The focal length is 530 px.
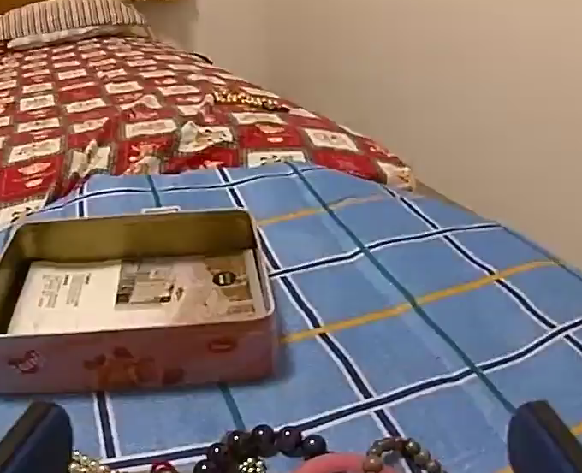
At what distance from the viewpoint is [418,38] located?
1645 mm

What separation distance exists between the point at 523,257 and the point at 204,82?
0.830 m

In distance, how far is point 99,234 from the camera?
0.414 metres

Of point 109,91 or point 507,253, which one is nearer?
point 507,253

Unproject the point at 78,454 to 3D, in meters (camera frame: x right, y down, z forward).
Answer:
(-0.117, 0.119, 0.253)

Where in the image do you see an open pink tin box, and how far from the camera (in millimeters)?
(122, 306), 379 millimeters

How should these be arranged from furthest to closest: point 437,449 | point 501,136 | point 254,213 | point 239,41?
1. point 239,41
2. point 501,136
3. point 254,213
4. point 437,449

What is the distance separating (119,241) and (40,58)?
1425 mm

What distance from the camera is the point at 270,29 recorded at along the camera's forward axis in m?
2.523

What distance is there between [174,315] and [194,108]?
1.892 ft

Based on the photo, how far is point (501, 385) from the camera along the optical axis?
306 mm

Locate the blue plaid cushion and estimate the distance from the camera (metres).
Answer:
[473,323], 0.360 metres

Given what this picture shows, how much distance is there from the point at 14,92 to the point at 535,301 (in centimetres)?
117.3

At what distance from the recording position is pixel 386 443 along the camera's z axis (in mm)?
258

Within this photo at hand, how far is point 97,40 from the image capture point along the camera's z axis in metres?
1.810

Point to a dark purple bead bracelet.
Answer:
(259, 469)

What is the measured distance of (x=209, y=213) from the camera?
0.422m

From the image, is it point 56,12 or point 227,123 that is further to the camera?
point 56,12

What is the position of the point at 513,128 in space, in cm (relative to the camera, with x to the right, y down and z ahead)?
(64.2, -31.5, 139.5)

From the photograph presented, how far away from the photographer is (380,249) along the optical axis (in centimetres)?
44.6
